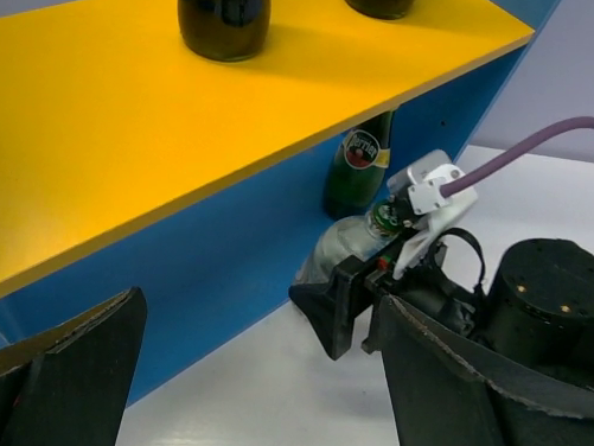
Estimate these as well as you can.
Let me check the distance from the green bottle at column 362, row 165 to the surface at column 75, row 67. Answer: 319 millimetres
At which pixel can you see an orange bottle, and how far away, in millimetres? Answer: I can't tell, because I don't see any orange bottle.
